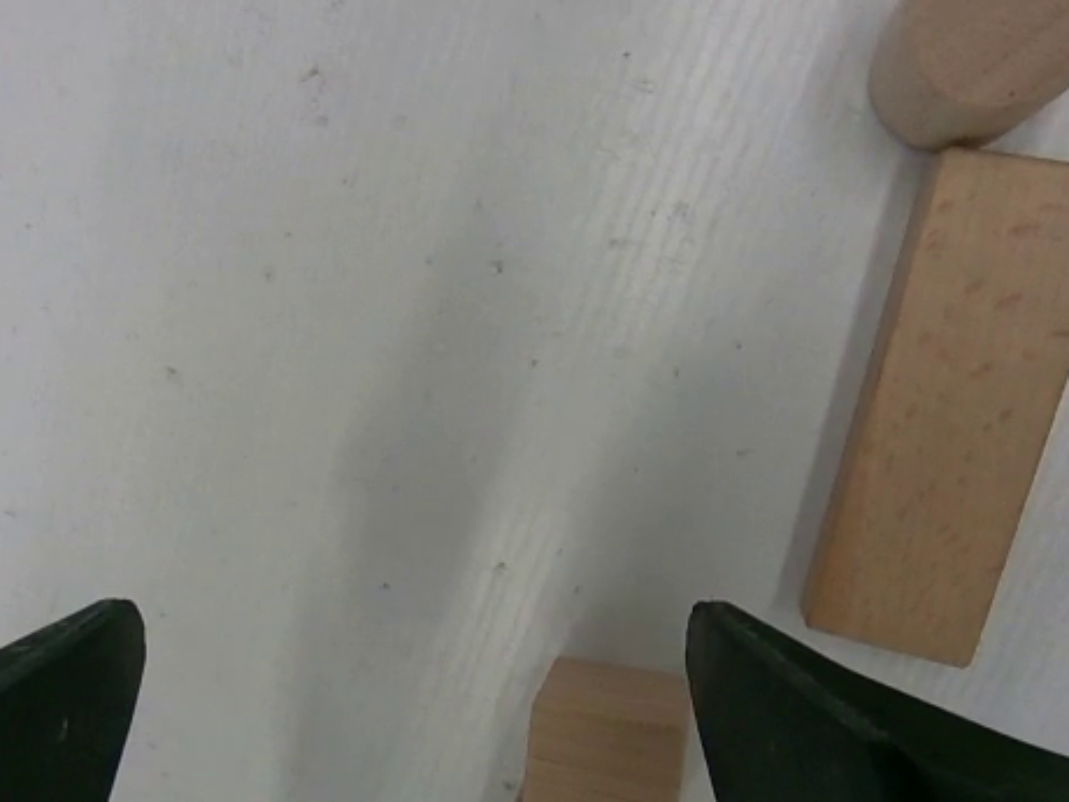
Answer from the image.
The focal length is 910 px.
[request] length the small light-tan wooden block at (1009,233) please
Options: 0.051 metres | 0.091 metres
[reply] 0.091 metres
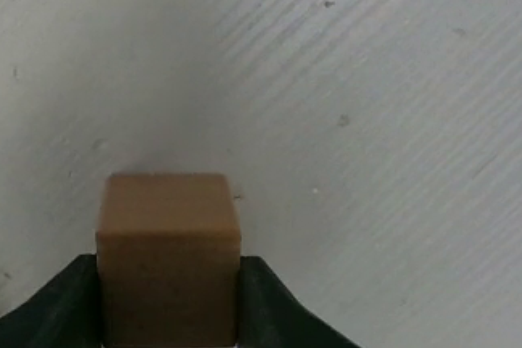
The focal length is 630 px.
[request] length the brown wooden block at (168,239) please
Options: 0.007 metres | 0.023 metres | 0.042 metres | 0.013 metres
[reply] 0.042 metres
